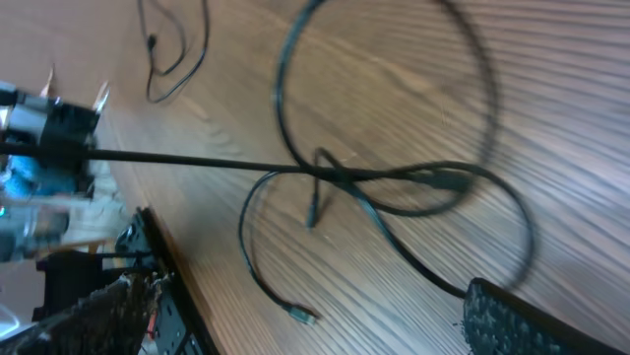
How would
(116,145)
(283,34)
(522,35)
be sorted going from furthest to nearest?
(116,145) > (283,34) > (522,35)

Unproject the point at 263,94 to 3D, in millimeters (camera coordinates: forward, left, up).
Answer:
(384, 59, 98)

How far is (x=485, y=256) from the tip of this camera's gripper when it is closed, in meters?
0.166

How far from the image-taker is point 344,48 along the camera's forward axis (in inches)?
12.38

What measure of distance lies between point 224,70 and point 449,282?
1.253ft

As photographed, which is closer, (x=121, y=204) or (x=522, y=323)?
(x=522, y=323)

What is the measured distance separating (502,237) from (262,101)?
0.286m

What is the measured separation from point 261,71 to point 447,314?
12.71 inches

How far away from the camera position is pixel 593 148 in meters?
0.185

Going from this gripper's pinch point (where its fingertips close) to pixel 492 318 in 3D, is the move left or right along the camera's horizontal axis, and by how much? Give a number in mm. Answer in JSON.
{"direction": "right", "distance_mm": 46}

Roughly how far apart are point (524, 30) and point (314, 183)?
20.4 cm

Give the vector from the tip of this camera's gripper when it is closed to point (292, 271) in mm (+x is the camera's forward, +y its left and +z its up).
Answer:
(223, 19, -60)

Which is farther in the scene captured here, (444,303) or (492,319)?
(444,303)

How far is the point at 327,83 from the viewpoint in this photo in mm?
321

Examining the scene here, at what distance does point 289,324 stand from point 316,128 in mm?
195

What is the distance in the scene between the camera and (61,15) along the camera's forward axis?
2.160 feet

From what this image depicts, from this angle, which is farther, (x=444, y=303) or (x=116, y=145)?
(x=116, y=145)

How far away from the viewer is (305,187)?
32.1 cm

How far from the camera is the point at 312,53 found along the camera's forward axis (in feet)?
1.116

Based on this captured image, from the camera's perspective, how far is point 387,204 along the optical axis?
0.862 feet

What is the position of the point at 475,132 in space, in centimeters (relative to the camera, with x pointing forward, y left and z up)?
(22.7, -11.7, 3.1)

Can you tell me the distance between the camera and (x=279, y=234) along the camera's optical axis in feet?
1.105

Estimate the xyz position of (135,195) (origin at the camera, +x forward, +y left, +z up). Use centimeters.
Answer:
(58.0, 32.3, -3.6)

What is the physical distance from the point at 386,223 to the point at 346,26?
0.197 metres

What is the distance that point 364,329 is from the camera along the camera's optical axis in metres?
0.261

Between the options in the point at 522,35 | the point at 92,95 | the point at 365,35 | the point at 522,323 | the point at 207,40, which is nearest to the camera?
the point at 522,323

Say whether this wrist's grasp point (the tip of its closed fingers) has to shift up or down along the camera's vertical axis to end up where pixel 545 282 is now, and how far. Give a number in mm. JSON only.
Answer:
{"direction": "down", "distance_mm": 29}
